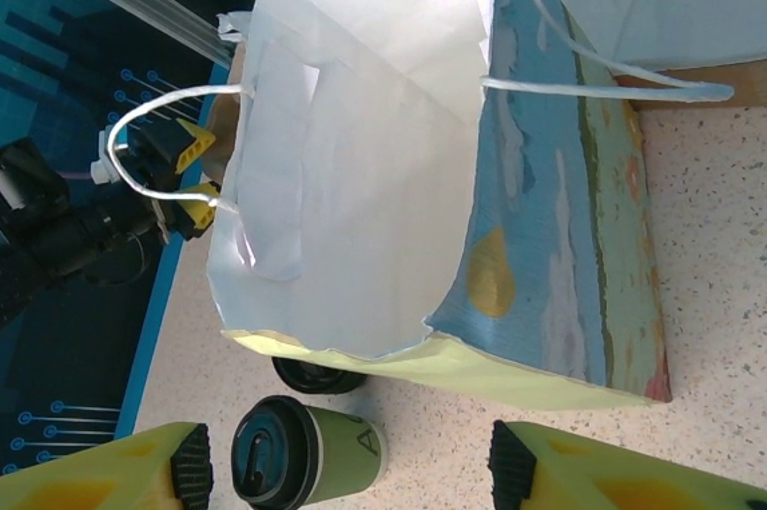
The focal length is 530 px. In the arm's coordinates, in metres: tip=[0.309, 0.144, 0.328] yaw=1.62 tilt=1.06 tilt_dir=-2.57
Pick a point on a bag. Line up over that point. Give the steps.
Bag: at (553, 234)
Spot straight below the gripper: (702, 461)
Error right in the image ≈ -0.002 m
Error up in the image ≈ 0.087 m
Image right, in the arm's axes = (cos(yaw), sin(yaw)) = (cos(1.62), sin(1.62)) = (-0.049, 0.999)
Image up, in the arm's axes = (-sin(yaw), cos(yaw)) = (-0.999, -0.049)
Move = error right × image right + error up × image up = -0.002 × (-0.049, 0.999) + 0.087 × (-0.999, -0.049) = (-0.087, -0.006) m
Goal = tip + move = (0.309, 0.144) + (-0.087, -0.006) = (0.222, 0.138) m
Length of the move = √((-0.087)² + (-0.006)²) = 0.087 m
Lined up already (within 0.02 m)? 0.087 ≥ 0.02, so no
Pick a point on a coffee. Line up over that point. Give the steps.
Coffee: at (314, 454)
Spot straight below the gripper: (702, 461)
Error right in the image ≈ -0.224 m
Error up in the image ≈ 0.008 m
Image right, in the arm's axes = (cos(yaw), sin(yaw)) = (cos(1.62), sin(1.62)) = (-0.049, 0.999)
Image up, in the arm's axes = (-sin(yaw), cos(yaw)) = (-0.999, -0.049)
Move = error right × image right + error up × image up = -0.224 × (-0.049, 0.999) + 0.008 × (-0.999, -0.049) = (0.003, -0.224) m
Goal = tip + move = (0.309, 0.144) + (0.003, -0.224) = (0.312, -0.080) m
Length of the move = √(0.003² + (-0.224)²) = 0.224 m
Lined up already (within 0.02 m)? 0.224 ≥ 0.02, so no
